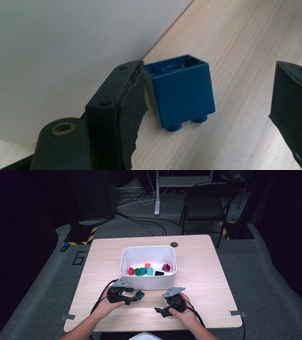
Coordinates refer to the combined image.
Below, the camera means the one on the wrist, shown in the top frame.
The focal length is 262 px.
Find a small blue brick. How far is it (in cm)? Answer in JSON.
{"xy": [181, 92], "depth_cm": 13.6}
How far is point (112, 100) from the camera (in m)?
0.076
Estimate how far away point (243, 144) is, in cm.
15.3
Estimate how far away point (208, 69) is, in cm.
13.8
